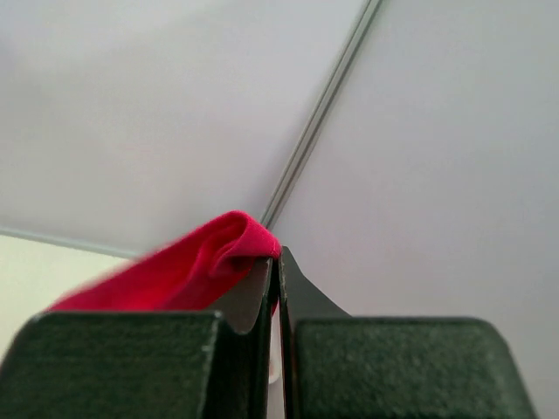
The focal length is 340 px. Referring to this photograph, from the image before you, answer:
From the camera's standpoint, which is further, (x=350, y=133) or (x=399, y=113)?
(x=350, y=133)

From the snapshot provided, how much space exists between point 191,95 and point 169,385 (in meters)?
0.761

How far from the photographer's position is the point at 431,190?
0.498m

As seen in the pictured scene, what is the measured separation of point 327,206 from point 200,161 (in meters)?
0.323

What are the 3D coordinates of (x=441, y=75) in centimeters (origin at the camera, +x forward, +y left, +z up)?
(51.5, -24.4, 20.3)

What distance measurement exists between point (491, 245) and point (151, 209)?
0.734 m

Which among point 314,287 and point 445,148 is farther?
point 445,148

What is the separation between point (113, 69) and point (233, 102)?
0.802 feet

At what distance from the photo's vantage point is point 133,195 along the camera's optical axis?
2.720ft

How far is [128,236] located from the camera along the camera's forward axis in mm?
892

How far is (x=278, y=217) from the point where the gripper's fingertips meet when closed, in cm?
75.6

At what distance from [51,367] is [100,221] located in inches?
36.62

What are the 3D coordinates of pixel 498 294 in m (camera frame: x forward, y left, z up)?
(0.415, -0.267, -0.105)

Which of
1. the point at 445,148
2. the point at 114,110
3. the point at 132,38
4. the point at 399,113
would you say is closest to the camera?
the point at 445,148

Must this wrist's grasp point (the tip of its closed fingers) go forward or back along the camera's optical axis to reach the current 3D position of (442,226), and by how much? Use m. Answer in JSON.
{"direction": "forward", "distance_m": 0.331}

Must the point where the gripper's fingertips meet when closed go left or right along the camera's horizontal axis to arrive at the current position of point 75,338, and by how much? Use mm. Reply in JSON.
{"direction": "left", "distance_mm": 17}

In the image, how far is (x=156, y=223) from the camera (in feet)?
2.908

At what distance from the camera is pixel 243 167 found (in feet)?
2.757

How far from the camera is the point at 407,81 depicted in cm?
56.8

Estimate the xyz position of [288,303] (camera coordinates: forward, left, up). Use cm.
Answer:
(8.3, -0.2, -2.3)

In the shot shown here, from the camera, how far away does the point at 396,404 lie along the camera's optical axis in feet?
0.092

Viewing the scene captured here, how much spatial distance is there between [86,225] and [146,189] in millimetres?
186

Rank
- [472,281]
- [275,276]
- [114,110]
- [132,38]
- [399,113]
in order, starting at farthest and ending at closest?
[114,110] → [132,38] → [399,113] → [472,281] → [275,276]

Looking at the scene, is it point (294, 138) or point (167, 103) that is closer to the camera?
point (167, 103)

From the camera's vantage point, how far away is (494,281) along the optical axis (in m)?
0.420

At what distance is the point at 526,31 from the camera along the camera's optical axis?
0.426 m

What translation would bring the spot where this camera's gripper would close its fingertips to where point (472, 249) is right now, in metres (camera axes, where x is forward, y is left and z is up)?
(0.296, -0.254, -0.035)
